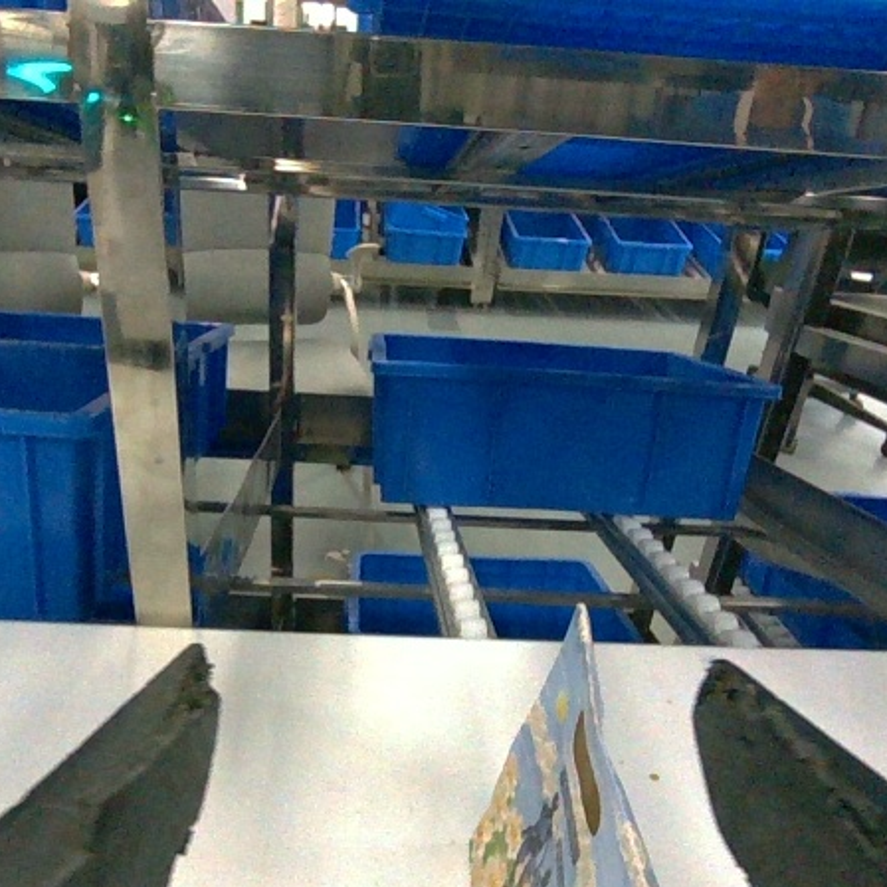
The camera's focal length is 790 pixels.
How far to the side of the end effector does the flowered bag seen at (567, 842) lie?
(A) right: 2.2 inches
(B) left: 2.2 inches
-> A
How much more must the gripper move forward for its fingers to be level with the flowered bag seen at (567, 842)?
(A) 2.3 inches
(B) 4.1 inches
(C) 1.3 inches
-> B
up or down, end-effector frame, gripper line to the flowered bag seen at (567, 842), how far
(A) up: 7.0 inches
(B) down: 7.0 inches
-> B
